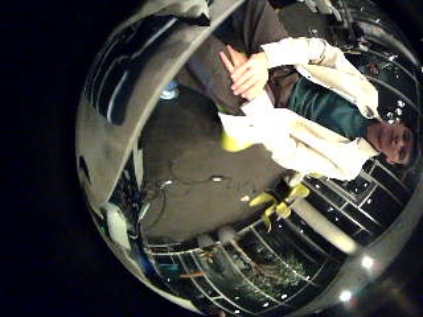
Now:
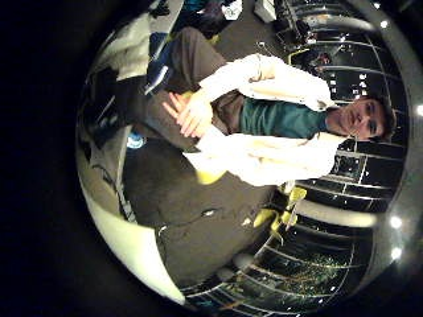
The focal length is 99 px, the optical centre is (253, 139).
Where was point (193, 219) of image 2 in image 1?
[199, 181]
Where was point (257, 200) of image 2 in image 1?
[263, 182]
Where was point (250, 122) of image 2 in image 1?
[299, 102]
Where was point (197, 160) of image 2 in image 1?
[231, 124]
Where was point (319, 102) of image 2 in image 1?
[367, 108]
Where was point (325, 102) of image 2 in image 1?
[373, 111]
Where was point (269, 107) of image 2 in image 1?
[321, 95]
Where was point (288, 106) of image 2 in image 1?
[340, 101]
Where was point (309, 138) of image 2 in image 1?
[351, 139]
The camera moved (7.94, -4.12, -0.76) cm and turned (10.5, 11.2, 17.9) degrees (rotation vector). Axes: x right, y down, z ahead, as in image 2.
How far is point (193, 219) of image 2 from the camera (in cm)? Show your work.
Same point in image 1: (199, 181)
Lens distortion: too large to triangulate
Depth by eye ≈ 81.5 cm
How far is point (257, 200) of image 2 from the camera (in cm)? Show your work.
Same point in image 1: (263, 182)
Lens distortion: too large to triangulate
Depth by eye ≈ 183.7 cm
